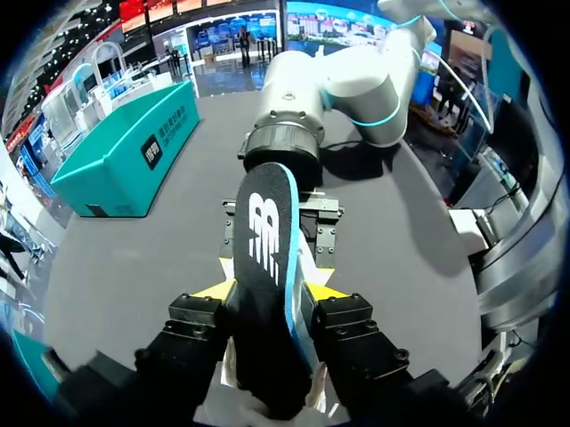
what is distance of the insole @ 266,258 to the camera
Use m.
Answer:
0.107 m
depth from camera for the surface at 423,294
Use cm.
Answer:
19.4 cm
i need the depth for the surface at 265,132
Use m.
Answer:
0.146 m
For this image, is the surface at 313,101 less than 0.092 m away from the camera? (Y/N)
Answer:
N
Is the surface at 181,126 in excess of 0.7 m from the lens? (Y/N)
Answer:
N
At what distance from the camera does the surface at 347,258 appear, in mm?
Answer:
242 mm
